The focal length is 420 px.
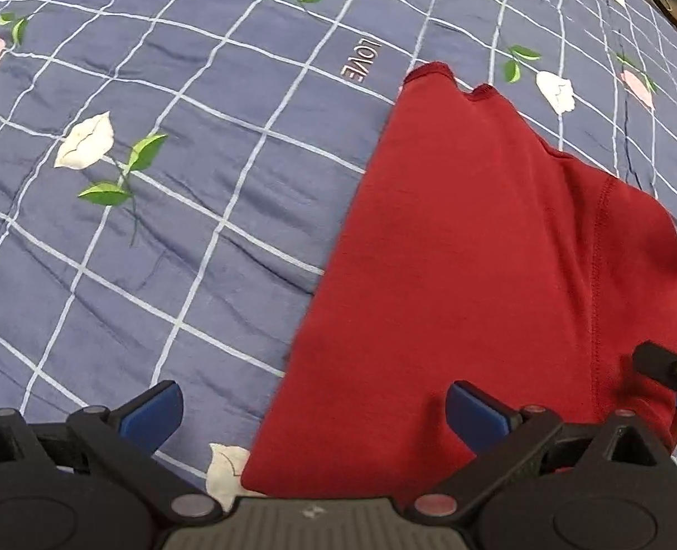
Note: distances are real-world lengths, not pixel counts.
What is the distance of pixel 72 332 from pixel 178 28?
0.809 feet

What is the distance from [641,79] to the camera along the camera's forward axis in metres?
0.355

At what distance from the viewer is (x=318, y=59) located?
0.932 feet

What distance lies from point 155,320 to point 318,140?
151 millimetres

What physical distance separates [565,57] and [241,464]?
45.0 cm

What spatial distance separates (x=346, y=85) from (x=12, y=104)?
26.6 centimetres

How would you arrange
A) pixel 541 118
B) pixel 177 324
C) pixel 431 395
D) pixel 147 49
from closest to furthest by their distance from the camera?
pixel 431 395 → pixel 177 324 → pixel 147 49 → pixel 541 118

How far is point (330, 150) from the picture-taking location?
25.9 cm

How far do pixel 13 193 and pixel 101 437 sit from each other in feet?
0.777

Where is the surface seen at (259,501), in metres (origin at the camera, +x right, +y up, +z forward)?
(-0.013, -0.037, 0.060)

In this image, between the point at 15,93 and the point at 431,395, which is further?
the point at 15,93

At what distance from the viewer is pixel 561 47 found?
0.336 meters

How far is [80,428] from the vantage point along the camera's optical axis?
0.077 meters

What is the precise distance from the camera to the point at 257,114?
0.260 metres

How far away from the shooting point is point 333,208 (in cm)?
24.9

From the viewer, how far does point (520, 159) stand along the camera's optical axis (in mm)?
247

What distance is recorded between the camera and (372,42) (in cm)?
30.1

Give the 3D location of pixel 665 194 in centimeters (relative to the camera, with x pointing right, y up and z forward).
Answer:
(33.1, 8.3, 31.8)

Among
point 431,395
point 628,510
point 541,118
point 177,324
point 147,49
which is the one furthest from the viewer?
point 541,118

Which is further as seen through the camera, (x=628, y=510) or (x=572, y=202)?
(x=572, y=202)

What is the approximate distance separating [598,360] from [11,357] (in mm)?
354

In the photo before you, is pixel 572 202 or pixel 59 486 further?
pixel 572 202

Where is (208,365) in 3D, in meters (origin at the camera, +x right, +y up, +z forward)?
(-0.070, -0.049, 0.215)
